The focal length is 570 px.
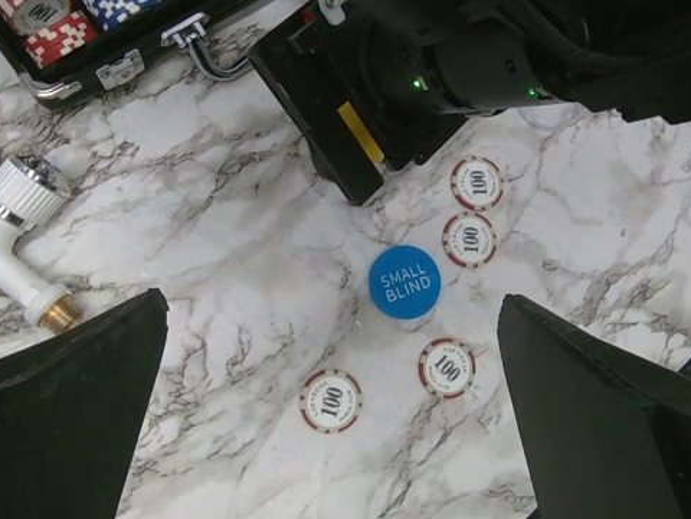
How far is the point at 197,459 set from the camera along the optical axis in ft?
1.145

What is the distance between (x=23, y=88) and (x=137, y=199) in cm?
10.0

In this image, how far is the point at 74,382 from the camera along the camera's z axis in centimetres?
10.4

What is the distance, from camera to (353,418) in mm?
368

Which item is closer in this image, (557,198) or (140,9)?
(140,9)

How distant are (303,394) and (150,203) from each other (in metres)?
0.156

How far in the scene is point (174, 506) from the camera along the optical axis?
13.52 inches

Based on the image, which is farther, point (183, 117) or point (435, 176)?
point (435, 176)

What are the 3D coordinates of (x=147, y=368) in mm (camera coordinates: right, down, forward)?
(-49, 27, 141)

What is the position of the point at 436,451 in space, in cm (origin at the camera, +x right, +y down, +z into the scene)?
(6.1, 12.8, 37.8)

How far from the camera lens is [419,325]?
38.6 centimetres

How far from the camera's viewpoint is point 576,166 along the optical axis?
0.425 metres

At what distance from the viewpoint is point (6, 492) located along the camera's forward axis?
0.278 ft

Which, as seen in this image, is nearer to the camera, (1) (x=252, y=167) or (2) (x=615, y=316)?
(1) (x=252, y=167)

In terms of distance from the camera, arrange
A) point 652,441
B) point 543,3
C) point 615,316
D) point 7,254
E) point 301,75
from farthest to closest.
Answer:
point 615,316 → point 7,254 → point 301,75 → point 543,3 → point 652,441

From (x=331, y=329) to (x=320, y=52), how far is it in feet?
0.594

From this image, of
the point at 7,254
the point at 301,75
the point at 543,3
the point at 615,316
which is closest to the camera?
the point at 543,3

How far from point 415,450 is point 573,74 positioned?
27.5cm

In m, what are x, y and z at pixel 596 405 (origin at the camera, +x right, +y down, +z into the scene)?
(0.041, 0.024, 0.091)

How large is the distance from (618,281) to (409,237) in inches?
6.55

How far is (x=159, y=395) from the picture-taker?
34.9 centimetres

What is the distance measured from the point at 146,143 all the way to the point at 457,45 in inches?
9.14

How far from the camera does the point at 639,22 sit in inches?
5.91
